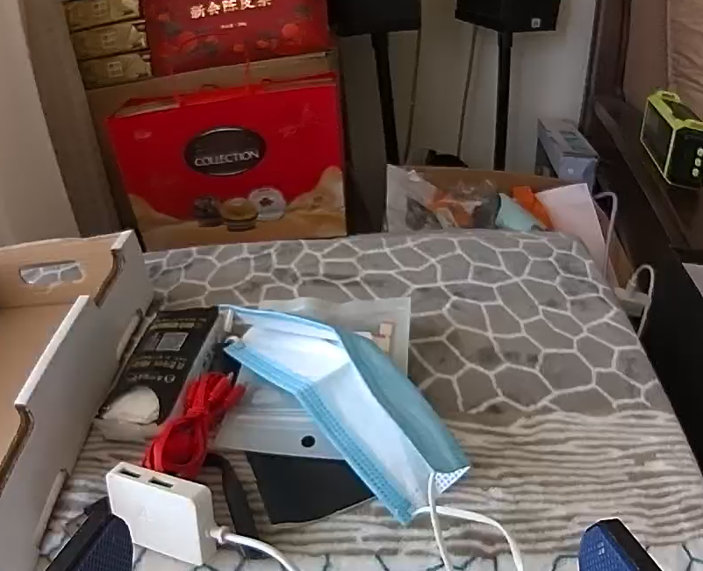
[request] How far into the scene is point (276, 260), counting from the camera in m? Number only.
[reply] 0.437
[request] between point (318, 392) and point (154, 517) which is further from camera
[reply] point (318, 392)
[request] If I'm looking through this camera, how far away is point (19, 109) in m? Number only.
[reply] 0.552
